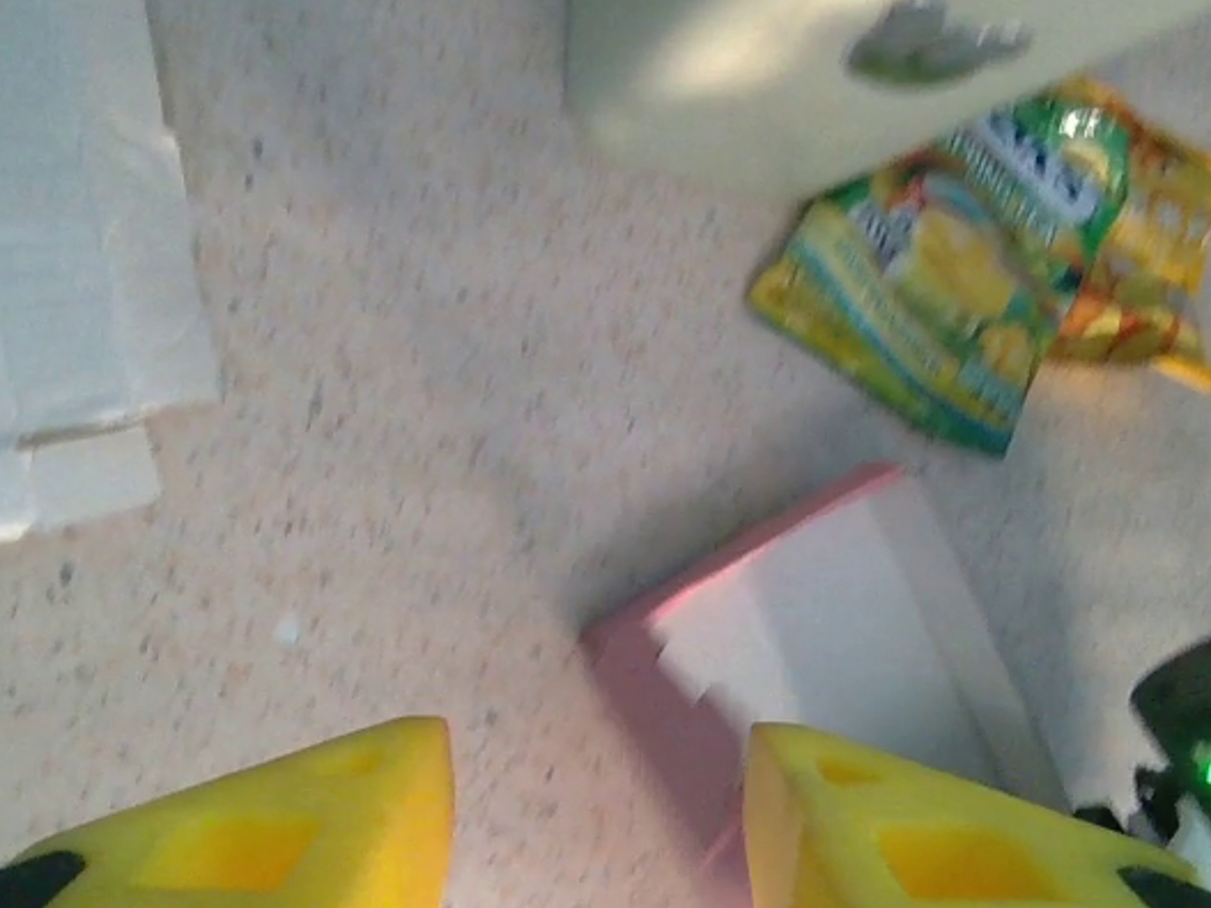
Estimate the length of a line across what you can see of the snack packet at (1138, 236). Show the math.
Actual size: about 11.9 cm
Opposite edges: (1123, 361), (1152, 124)
Apparent size = sqrt((1152 - 1123)^2 + (361 - 124)^2) = 239 px
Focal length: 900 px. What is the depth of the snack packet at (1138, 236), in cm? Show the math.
Depth = focal length * actual size / apparent size = 900 * 11.9 / 239 = 44.8 cm
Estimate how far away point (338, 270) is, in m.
0.292
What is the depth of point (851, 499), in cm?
35.1
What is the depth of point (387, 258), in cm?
29.9
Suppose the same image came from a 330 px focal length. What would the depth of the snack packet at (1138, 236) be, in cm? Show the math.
Depth = focal length * actual size / apparent size = 330 * 11.9 / 239 = 16.4 cm
